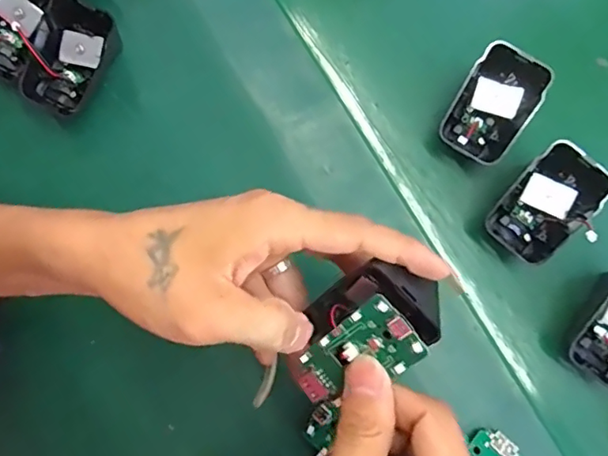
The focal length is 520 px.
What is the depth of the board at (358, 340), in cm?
23.4
